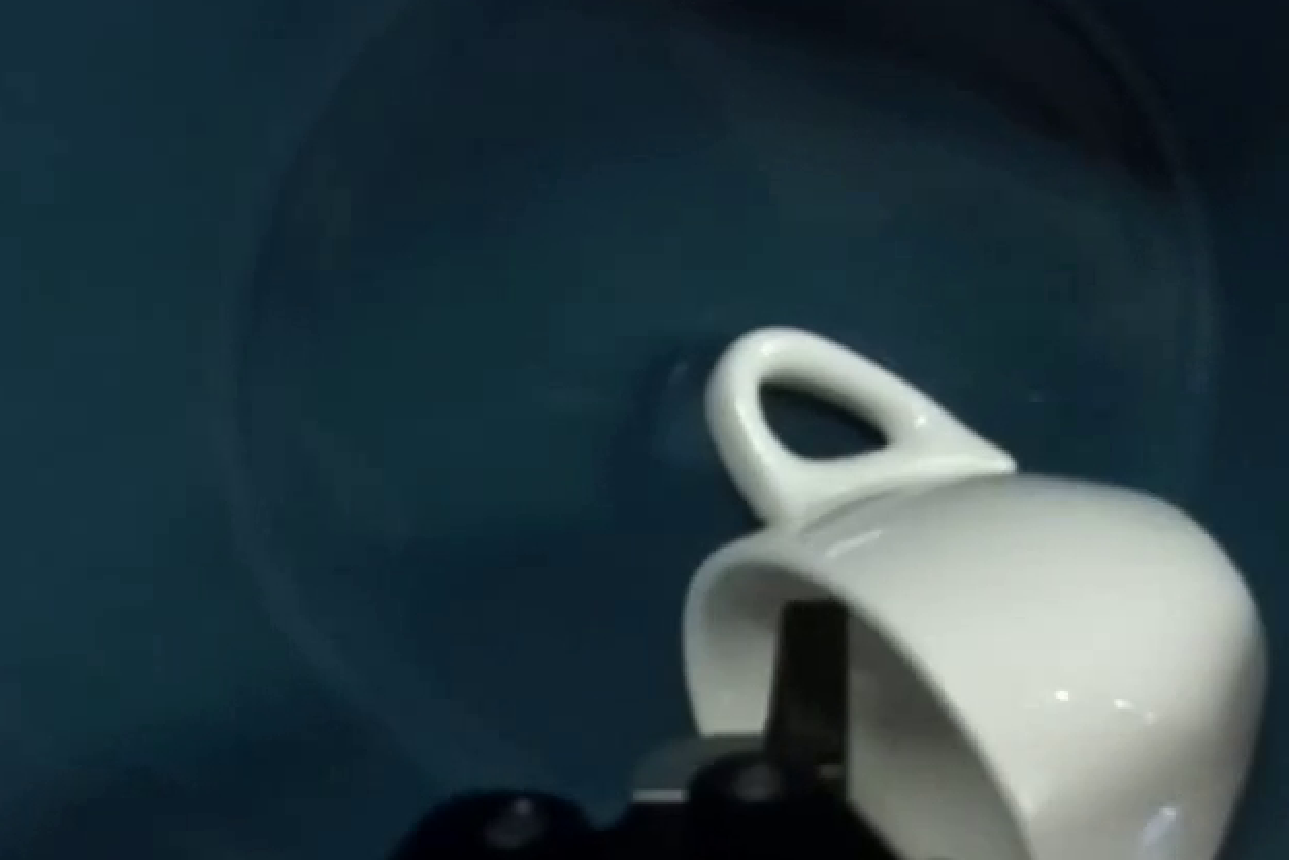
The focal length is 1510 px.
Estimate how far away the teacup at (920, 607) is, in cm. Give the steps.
Physical size ≈ 6.6 cm
Endpoints: (733, 480), (1230, 818)
Size in the image = √((1230 − 733)² + (818 − 480)²) = 601 px
Depth = focal length × physical size ÷ size in the image = 1510 × 6.6 ÷ 601 = 16.6 cm
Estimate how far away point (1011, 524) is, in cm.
16.1
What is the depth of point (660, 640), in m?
0.192
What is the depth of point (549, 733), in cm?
19.2
